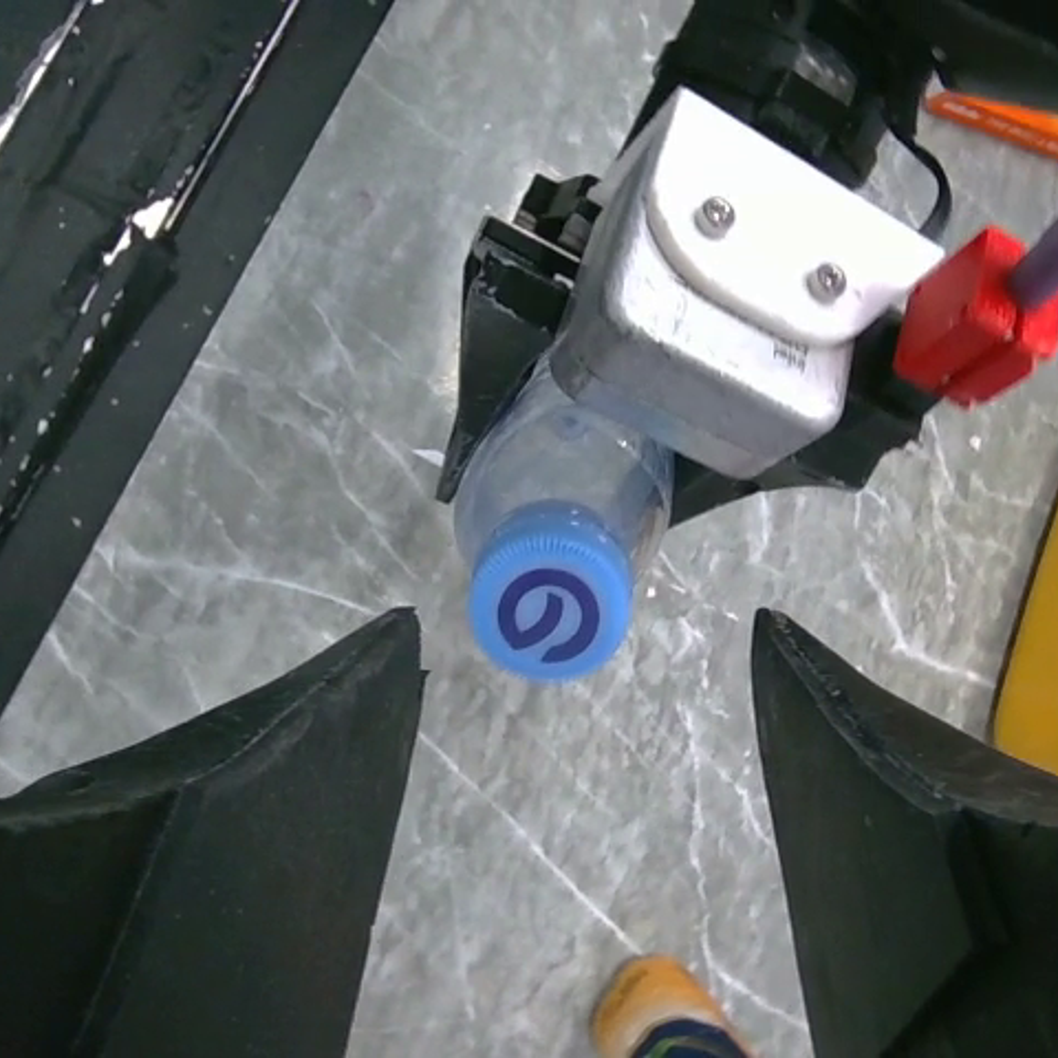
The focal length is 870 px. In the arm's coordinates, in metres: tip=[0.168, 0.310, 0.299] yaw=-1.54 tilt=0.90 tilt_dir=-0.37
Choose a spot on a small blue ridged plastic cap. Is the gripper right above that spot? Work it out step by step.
Small blue ridged plastic cap: at (549, 585)
Spot straight below the gripper: (549, 617)
Gap right in the picture ≈ -0.001 m
Gap up in the picture ≈ 0.006 m
Picture right, in the arm's axes = (cos(yaw), sin(yaw)) = (cos(-1.54), sin(-1.54)) = (0.031, -1.000)
Picture up, in the arm's axes = (-sin(yaw), cos(yaw)) = (1.000, 0.031)
Move = gap right × picture right + gap up × picture up = -0.001 × (0.031, -1.000) + 0.006 × (1.000, 0.031) = (0.006, 0.001) m
Target = tip + move = (0.168, 0.310) + (0.006, 0.001) = (0.174, 0.311) m
Distance to move = √(0.006² + 0.001²) = 0.006 m
Lined up (within 0.02 m)? 0.006 < 0.02, so yes
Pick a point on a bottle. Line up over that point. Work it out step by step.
Bottle: at (565, 490)
Spot straight below the gripper: (549, 617)
Gap right in the picture ≈ 0.013 m
Gap up in the picture ≈ 0.023 m
Picture right, in the arm's axes = (cos(yaw), sin(yaw)) = (cos(-1.54), sin(-1.54)) = (0.031, -1.000)
Picture up, in the arm's axes = (-sin(yaw), cos(yaw)) = (1.000, 0.031)
Move = gap right × picture right + gap up × picture up = 0.013 × (0.031, -1.000) + 0.023 × (1.000, 0.031) = (0.023, -0.012) m
Target = tip + move = (0.168, 0.310) + (0.023, -0.012) = (0.191, 0.298) m
Distance to move = √(0.023² + (-0.012)²) = 0.026 m
Already lined up (within 0.02 m)? 0.026 ≥ 0.02, so no
